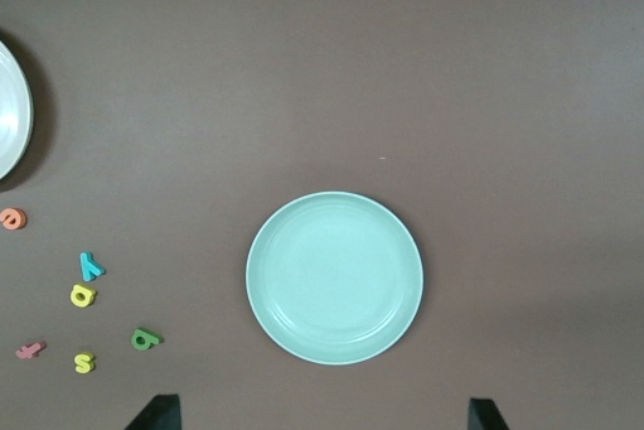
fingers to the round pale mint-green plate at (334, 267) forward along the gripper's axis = 40 cm
